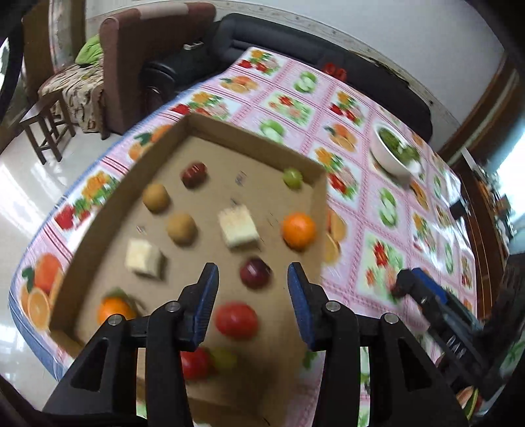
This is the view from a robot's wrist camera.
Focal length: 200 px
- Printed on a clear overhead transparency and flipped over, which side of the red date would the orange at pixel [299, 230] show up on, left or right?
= left
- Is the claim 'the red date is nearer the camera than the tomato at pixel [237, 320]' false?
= yes
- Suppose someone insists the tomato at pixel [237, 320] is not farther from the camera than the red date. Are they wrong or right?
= right
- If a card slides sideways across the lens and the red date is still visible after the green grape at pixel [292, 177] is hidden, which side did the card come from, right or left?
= right
